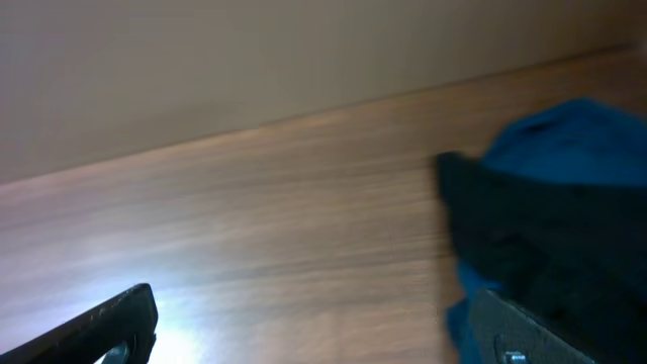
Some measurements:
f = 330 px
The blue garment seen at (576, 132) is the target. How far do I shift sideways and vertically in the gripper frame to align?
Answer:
right: 27.9 cm and down: 2.8 cm
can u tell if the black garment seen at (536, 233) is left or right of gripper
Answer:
right
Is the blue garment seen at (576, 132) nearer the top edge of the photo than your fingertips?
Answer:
yes
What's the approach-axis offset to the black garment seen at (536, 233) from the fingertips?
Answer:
19.8 cm
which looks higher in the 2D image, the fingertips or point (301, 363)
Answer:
the fingertips
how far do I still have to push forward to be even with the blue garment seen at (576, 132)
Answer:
27.6 cm
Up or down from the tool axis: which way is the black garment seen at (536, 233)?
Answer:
down
